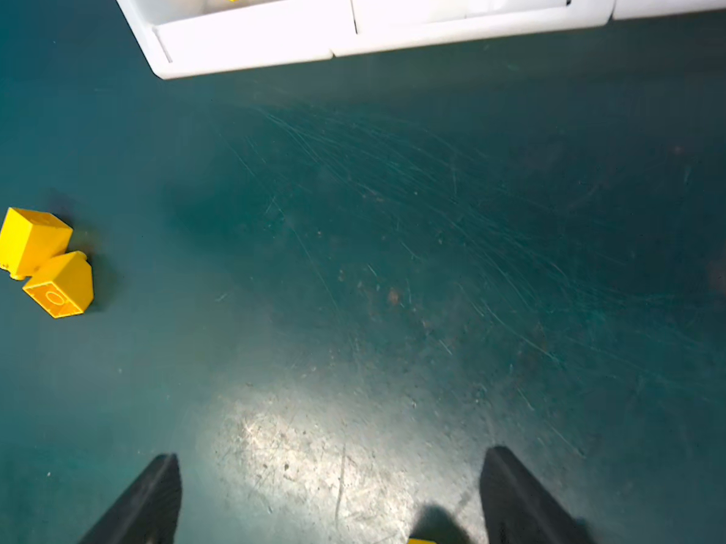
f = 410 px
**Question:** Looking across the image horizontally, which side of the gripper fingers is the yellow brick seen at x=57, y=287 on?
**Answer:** left

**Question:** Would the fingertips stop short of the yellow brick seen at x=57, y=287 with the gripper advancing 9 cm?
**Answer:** yes

